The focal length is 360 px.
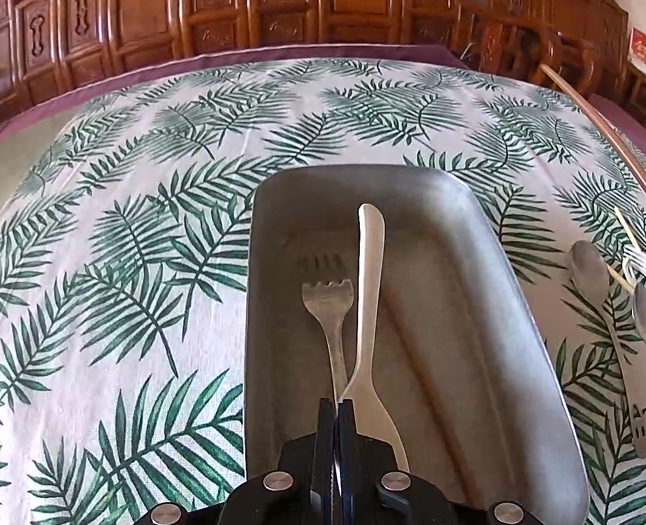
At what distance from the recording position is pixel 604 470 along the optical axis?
12.9 cm

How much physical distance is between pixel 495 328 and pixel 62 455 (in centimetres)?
24.6

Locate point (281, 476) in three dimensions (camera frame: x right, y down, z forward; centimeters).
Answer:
(-1.0, 5.0, 7.4)

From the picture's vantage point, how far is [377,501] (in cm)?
7.0

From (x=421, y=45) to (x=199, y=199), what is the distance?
3.633ft

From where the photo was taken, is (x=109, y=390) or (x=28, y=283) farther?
(x=28, y=283)

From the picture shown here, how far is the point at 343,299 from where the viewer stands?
0.600 feet

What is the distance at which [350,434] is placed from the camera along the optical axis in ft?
0.32

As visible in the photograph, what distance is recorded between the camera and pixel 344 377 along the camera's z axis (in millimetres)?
168

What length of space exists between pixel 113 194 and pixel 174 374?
0.661 ft

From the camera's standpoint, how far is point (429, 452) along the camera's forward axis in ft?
0.48

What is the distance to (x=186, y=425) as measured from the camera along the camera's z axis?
0.15 m

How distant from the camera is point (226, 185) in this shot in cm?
28.3

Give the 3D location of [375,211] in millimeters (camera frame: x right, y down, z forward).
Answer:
(26, -26, 178)

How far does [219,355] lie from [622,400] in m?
0.25

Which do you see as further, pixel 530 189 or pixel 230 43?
pixel 230 43

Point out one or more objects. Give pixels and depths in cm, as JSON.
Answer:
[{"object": "thin steel fork", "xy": [329, 297], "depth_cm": 18.4}, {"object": "matte white spoon", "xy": [370, 297], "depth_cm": 15.5}, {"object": "dull rectangular metal tray", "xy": [512, 344], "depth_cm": 15.0}]

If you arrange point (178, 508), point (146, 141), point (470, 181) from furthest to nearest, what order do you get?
point (146, 141)
point (470, 181)
point (178, 508)
